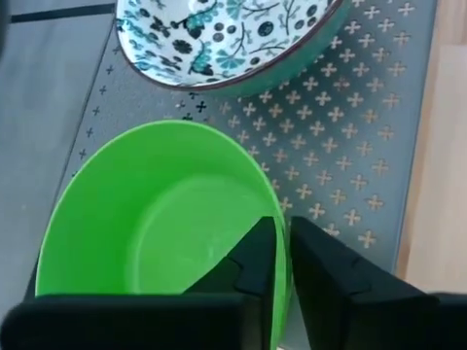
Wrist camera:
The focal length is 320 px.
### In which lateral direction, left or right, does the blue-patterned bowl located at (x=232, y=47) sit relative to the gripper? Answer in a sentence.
Relative to my fingers, the blue-patterned bowl located at (x=232, y=47) is on my left.

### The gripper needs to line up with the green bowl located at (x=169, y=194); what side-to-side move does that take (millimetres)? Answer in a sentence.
Centering the tool tip on the green bowl located at (x=169, y=194) calls for a sideways translation of 51 mm to the left.

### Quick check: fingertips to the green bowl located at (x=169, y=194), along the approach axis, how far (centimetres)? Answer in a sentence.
Depth-wise, along the approach, the green bowl located at (x=169, y=194) lies in front of the fingers by 4.3 cm.

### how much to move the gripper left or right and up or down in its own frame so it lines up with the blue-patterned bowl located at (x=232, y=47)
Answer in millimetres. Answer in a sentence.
Aligning the claw with the blue-patterned bowl located at (x=232, y=47) in gripper coordinates takes 24 mm to the left and 65 mm up.

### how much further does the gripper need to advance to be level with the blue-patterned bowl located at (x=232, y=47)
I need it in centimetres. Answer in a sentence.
In the gripper's forward direction, the gap from the tips to the blue-patterned bowl located at (x=232, y=47) measures 10.4 cm.

